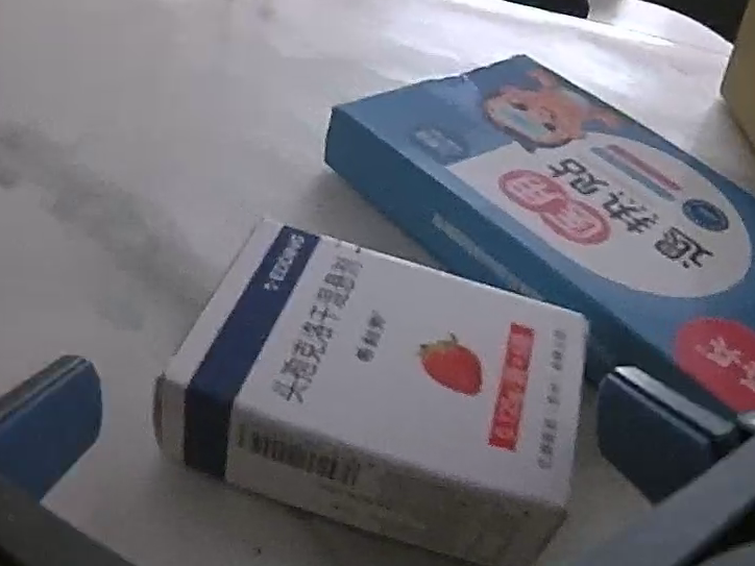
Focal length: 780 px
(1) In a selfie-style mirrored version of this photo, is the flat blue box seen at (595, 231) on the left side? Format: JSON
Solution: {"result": "yes"}
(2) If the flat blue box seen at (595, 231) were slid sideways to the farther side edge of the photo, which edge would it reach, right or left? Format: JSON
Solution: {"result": "left"}
